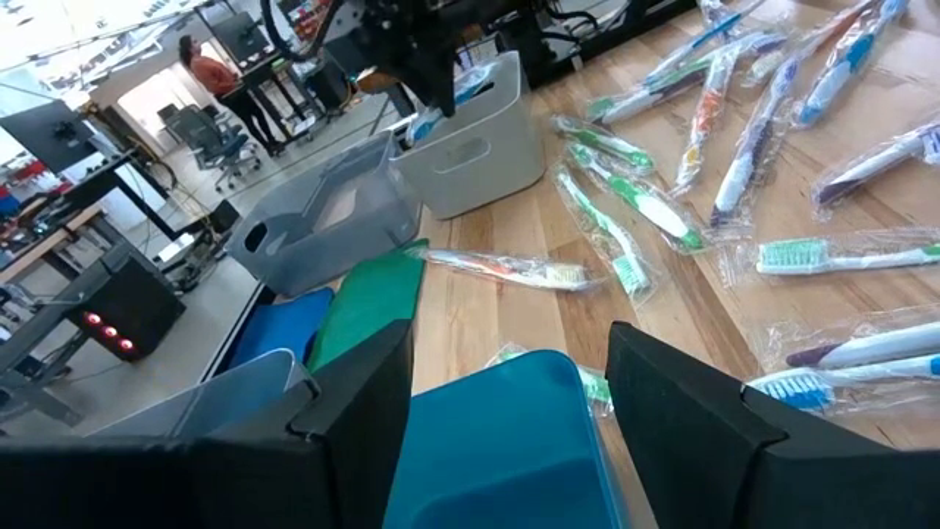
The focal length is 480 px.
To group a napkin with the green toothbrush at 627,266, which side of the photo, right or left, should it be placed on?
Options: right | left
right
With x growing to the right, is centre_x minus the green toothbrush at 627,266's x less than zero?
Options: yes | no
yes
